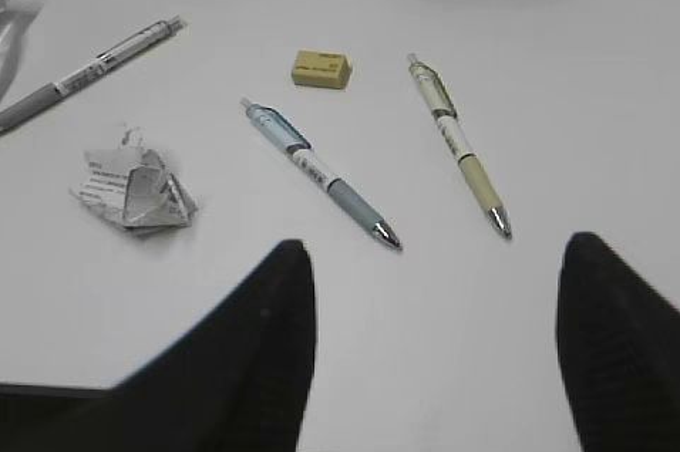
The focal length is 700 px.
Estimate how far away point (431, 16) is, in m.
0.483
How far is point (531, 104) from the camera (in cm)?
43.1
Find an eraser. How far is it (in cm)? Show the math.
Position in the image: (326, 71)
Endpoints: (294, 67), (350, 72)
Apparent span = √((350 - 294)² + (72 - 67)²) = 56 px
Physical span ≈ 3.6 cm
Distance = focal length × physical span / apparent span = 700 × 3.6 / 56 = 45.0 cm
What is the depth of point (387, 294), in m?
0.358
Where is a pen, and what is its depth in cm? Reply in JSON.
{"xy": [266, 121], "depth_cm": 42.3}
